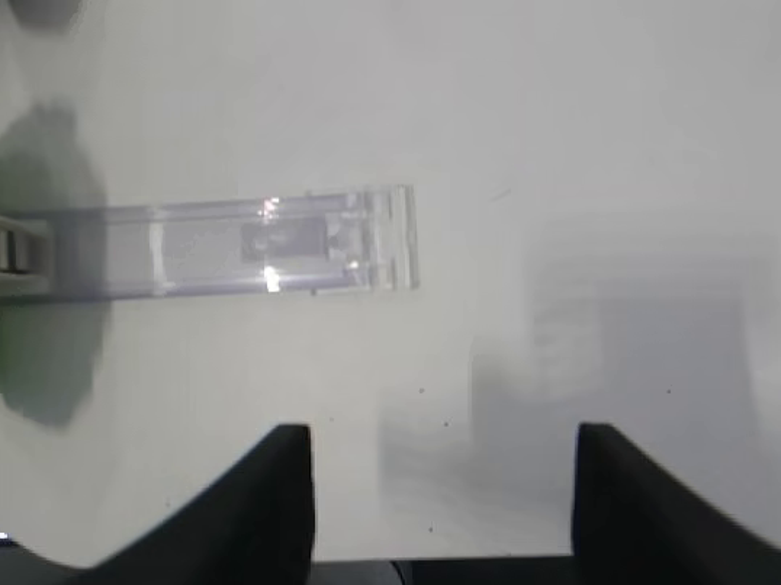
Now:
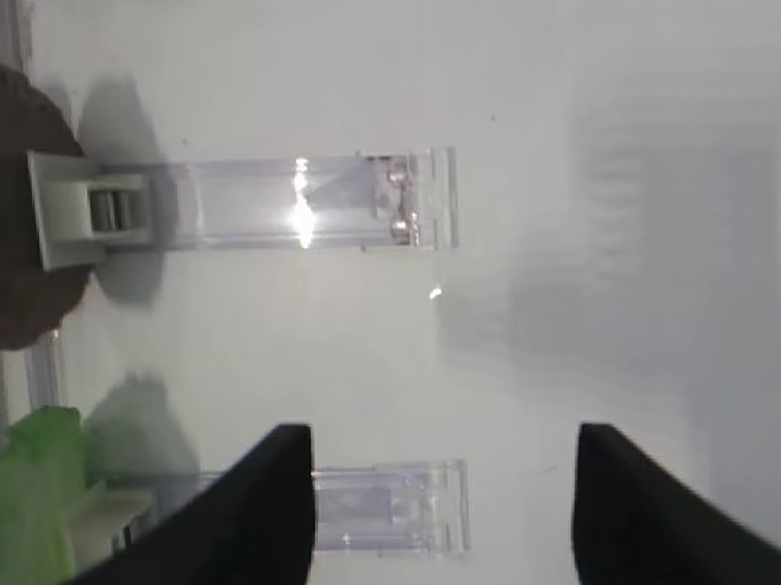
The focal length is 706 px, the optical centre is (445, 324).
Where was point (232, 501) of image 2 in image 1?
on the gripper
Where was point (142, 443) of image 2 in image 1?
[42, 176]
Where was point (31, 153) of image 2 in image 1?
out of view
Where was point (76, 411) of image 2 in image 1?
out of view
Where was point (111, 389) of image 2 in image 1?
[10, 115]
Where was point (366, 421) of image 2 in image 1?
[301, 144]
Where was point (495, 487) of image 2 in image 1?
[448, 215]
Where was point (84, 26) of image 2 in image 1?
out of view
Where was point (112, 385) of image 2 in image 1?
[12, 110]
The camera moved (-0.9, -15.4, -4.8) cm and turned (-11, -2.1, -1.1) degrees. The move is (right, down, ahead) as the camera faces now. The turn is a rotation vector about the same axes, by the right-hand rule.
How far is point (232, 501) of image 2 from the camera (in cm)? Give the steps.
Match in image 1: it moves with the camera, so can't triangulate
Depth ≈ 9.0 cm
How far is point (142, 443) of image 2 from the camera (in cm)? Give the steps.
Match in image 1: (42, 176)
Lens distortion: small
Without the rotation = (42, 176) rotated by (11, 2.1, 1.1) degrees = (56, 23)
Disparity in y = 23 - 443 = -420 px
Pixels from centre = 23 - 324 = -301 px
Depth = (focal length * move down - pixels from centre * move ahead) / disparity = (706 * (-15.4) - (-301) * (-4.8)) / (-420) = (-10872.4 - 1444.8) / (-420) = -12317.2 / (-420) = 29.3 cm
